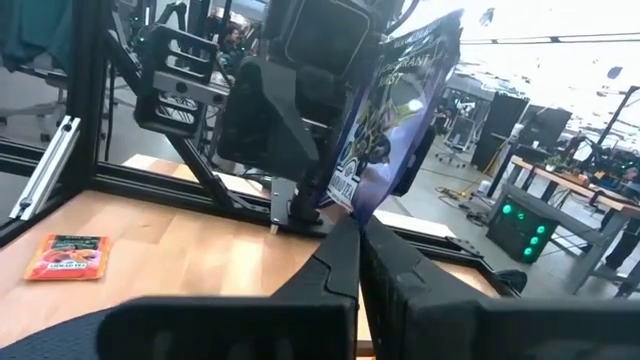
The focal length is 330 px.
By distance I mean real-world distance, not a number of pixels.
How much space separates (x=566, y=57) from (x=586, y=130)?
44.06 inches

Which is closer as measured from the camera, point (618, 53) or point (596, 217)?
point (596, 217)

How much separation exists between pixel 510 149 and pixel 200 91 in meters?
4.360

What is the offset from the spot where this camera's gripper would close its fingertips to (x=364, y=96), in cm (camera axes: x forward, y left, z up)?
(1.9, -0.7, 5.1)

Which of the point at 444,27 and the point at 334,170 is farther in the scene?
the point at 334,170

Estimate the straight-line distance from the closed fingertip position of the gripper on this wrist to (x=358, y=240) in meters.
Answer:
0.023

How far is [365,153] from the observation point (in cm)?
11.4

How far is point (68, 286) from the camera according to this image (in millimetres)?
323

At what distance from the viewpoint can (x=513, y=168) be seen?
3752 mm

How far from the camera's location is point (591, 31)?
4.033 m

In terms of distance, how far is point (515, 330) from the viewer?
0.113 ft

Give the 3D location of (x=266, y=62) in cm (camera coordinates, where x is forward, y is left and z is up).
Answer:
(17.2, 2.9, 6.2)

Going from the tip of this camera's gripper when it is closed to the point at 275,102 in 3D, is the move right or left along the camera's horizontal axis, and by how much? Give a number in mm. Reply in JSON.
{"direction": "left", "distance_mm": 33}

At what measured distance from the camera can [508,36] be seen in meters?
4.589

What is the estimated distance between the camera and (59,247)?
36.4 centimetres

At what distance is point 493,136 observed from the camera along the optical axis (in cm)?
433.9

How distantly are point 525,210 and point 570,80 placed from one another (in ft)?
7.710

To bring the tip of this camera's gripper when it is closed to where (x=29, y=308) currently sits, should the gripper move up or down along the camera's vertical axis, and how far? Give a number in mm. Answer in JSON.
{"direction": "down", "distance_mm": 98}

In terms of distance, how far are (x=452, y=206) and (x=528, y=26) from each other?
2808mm

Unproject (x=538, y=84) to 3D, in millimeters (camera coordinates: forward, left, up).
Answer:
(4445, -3017, 1305)

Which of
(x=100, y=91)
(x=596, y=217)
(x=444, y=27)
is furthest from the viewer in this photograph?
(x=596, y=217)

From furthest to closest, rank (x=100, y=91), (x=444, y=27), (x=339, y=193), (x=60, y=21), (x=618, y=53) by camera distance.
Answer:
(x=618, y=53) → (x=60, y=21) → (x=100, y=91) → (x=339, y=193) → (x=444, y=27)

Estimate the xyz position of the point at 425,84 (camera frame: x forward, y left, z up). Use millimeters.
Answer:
(97, -31, 28)

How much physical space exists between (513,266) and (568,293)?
43.9cm

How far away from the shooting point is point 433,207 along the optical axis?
3687 mm

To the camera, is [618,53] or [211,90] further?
[618,53]

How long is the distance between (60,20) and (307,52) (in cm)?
258.7
